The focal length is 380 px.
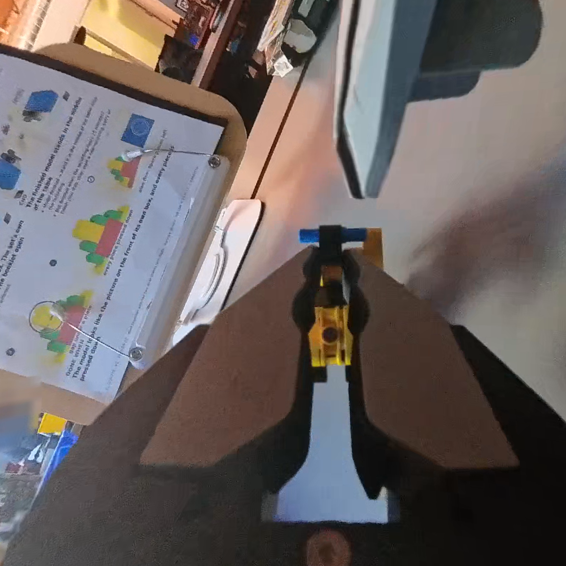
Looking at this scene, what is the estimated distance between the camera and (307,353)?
89 millimetres

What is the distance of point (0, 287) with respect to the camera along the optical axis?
0.392m

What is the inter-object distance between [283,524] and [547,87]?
19.7 cm

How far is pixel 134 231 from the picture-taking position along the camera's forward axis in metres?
0.390

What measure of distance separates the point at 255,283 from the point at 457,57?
293mm

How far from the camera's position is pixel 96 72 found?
1.374 feet

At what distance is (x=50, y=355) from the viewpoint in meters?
0.379

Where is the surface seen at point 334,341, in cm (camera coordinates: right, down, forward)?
(2.0, 2.1, 13.8)

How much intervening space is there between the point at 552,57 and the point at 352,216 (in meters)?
0.141

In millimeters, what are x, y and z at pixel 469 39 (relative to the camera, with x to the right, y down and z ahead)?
(59, -77, 115)

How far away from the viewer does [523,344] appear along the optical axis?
5.05 inches

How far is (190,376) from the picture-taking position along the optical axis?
83 millimetres

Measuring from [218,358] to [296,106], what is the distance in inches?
18.16

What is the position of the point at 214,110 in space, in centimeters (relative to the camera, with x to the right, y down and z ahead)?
(-6.6, -17.6, 40.7)

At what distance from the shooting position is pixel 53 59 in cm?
42.3

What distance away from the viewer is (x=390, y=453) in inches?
2.60
